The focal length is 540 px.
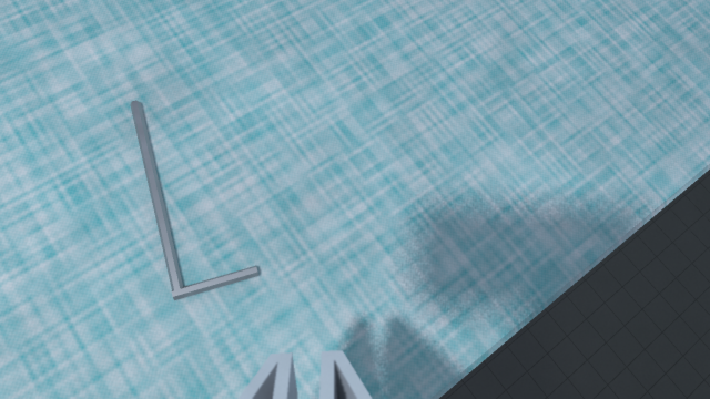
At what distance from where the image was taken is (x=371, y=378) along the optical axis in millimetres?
174

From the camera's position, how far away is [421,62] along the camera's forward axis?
0.735ft

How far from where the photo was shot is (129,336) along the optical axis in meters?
0.17

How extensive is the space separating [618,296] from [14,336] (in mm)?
1197

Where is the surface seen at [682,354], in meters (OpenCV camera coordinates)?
(0.682, 0.322, 1.114)

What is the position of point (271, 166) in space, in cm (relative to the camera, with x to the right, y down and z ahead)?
(-3.1, -1.2, 19.8)

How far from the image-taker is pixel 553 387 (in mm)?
1056

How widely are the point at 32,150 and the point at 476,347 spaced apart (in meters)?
0.17

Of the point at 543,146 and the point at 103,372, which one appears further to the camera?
the point at 543,146

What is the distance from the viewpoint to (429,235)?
19.6cm

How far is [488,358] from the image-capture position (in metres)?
1.06

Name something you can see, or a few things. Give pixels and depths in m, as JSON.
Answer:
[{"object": "hex key", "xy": [164, 226], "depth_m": 0.182}]

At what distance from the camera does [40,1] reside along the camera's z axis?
21.3cm

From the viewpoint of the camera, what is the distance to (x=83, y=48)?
0.21m

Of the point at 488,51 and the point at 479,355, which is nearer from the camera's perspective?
the point at 479,355

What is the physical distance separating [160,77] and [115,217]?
0.192 feet

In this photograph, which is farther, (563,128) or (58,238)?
(563,128)

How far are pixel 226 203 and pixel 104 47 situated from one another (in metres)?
0.08
